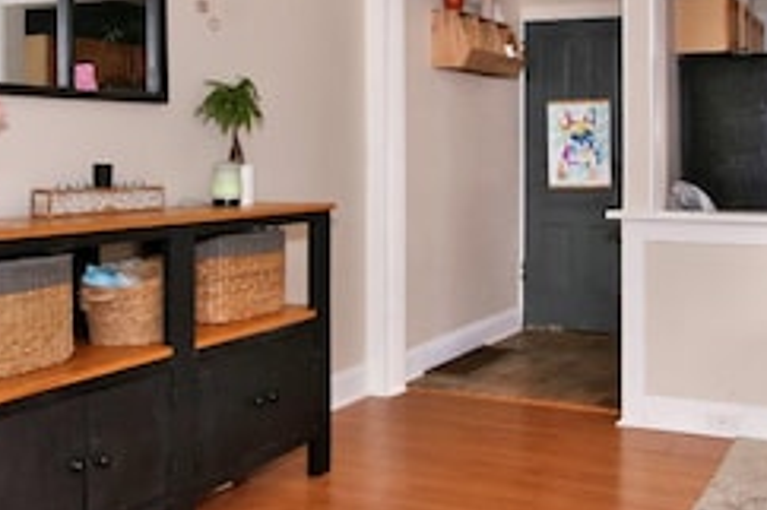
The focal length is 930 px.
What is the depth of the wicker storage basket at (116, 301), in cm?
260.7
